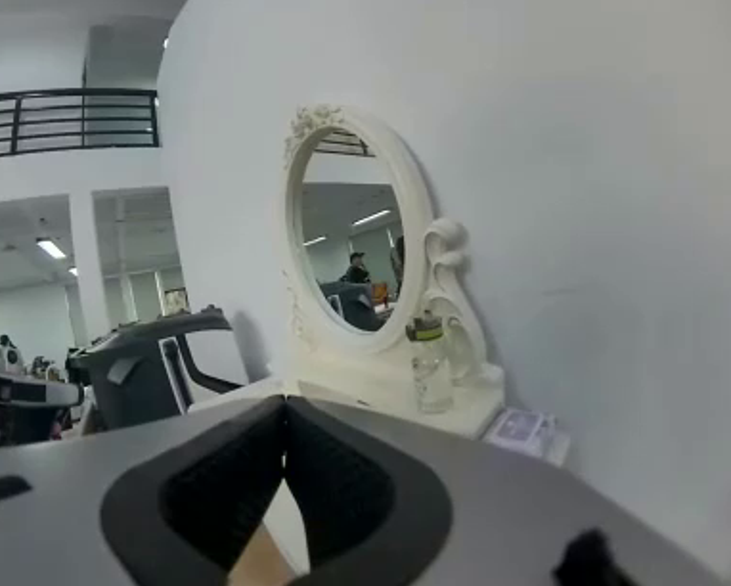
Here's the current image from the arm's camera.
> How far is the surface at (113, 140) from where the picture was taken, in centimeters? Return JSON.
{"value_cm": 202.4}
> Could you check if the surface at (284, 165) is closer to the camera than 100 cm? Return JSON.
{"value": true}
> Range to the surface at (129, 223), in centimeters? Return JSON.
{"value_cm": 299.3}
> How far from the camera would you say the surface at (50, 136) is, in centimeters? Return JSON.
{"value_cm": 150.6}
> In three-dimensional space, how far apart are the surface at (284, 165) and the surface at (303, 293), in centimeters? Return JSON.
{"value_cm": 42.6}
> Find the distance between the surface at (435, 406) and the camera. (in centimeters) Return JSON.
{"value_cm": 52.8}
